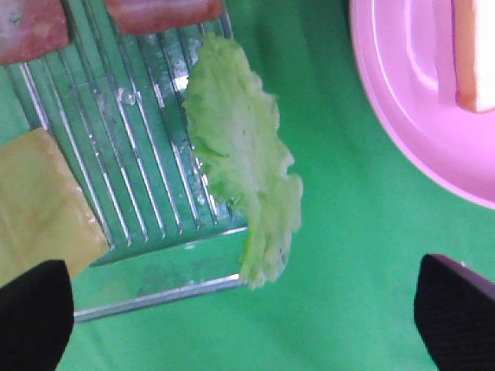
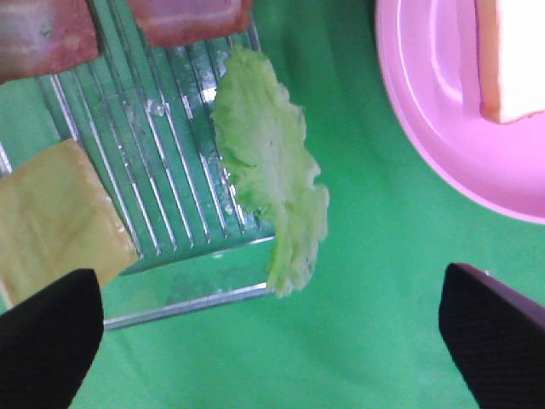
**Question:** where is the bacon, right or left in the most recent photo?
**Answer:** left

